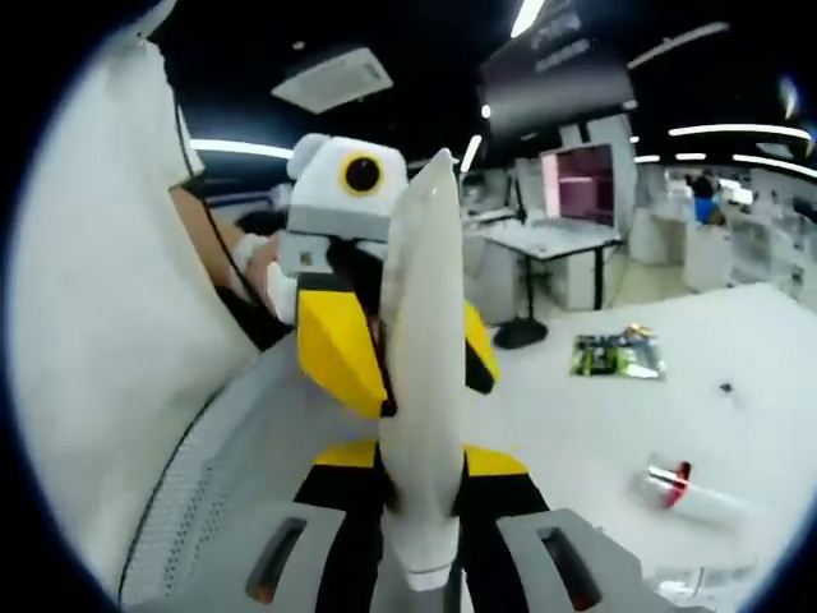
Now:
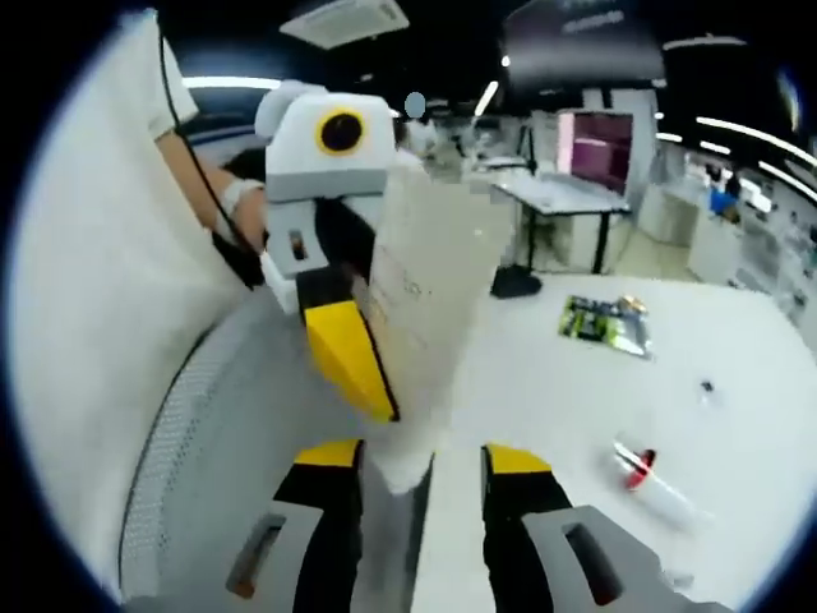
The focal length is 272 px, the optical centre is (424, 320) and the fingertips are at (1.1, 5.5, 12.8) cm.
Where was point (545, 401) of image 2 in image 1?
[568, 442]
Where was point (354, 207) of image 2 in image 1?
[369, 250]
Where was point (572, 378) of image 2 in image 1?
[591, 414]
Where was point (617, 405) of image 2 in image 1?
[641, 430]
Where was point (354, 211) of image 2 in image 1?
[369, 253]
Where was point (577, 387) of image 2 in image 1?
[598, 422]
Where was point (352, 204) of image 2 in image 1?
[368, 248]
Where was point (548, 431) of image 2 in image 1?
[575, 469]
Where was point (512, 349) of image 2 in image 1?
[527, 397]
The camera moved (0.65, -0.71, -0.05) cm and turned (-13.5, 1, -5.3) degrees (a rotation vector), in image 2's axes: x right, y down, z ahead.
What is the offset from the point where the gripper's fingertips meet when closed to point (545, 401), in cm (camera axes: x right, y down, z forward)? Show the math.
Same point in image 1: (568, 442)
Lens distortion: too large to triangulate
Depth by eye ≈ 27.3 cm
Right of the camera ≈ 13.5 cm
Down from the camera ≈ 9.1 cm
From the fingertips = (right, down, depth) − fingertips = (13.5, 9.1, 27.3) − (1.1, 5.5, 12.8) = (12.4, 3.6, 14.5) cm
Between the fingers? no
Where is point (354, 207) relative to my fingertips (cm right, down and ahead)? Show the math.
Same point in image 1: (369, 250)
Lens distortion: too large to triangulate
Depth by eye ≈ 14.5 cm
Right of the camera ≈ -4.1 cm
Down from the camera ≈ -6.6 cm
From the fingertips = (right, down, depth) − fingertips = (-4.1, -6.6, 14.5) − (1.1, 5.5, 12.8) = (-5.2, -12.1, 1.7) cm
Between the fingers? no
